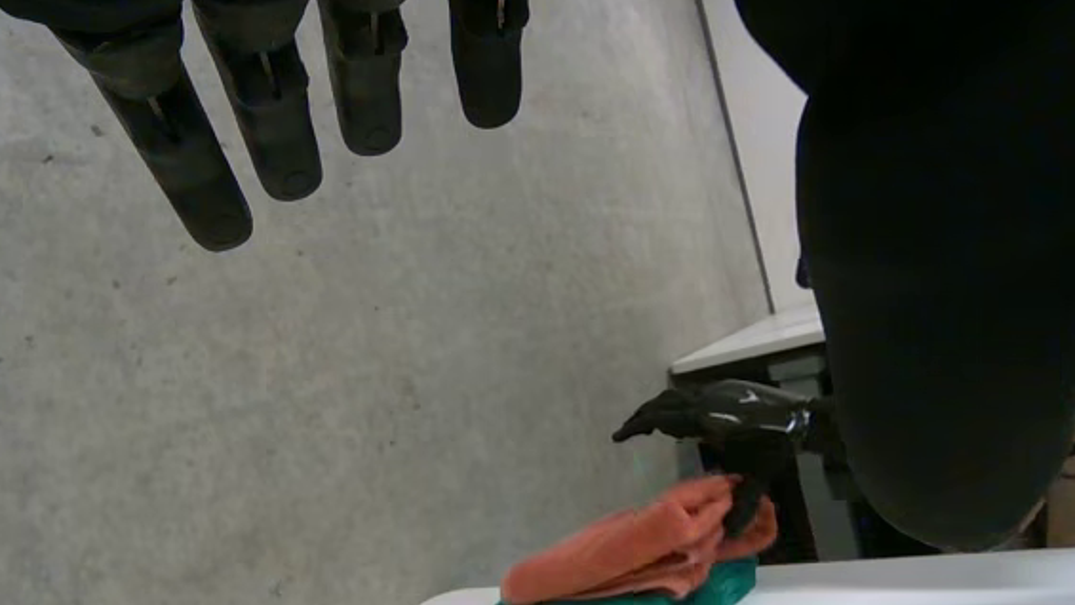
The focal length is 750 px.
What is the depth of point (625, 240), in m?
1.73
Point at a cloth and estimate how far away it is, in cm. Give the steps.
Pixel: (666, 545)
Endpoints: (620, 515), (655, 591)
Span in the image = √((655 - 620)² + (591 - 515)²) = 84 px
Real span ≈ 7.2 cm
Depth = focal length × real span / span in the image = 750 × 7.2 / 84 = 64.3 cm
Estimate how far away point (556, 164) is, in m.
1.50
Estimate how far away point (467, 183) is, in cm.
122.5
